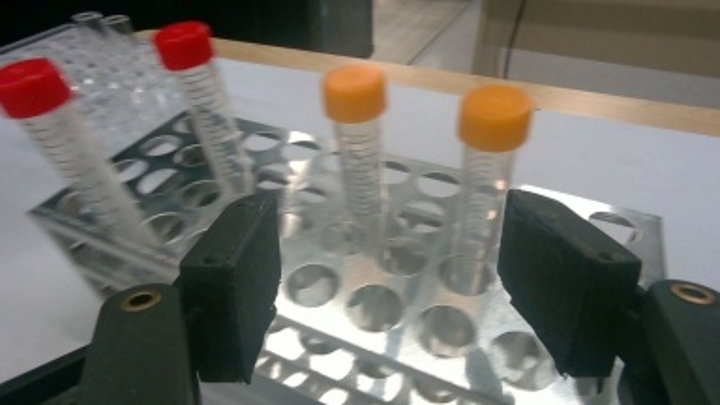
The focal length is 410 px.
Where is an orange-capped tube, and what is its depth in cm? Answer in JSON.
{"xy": [495, 115], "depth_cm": 11.3}
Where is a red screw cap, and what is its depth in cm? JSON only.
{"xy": [27, 85], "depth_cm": 12.3}
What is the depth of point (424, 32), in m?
2.56
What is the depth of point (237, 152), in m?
0.18
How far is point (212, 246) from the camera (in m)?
0.08
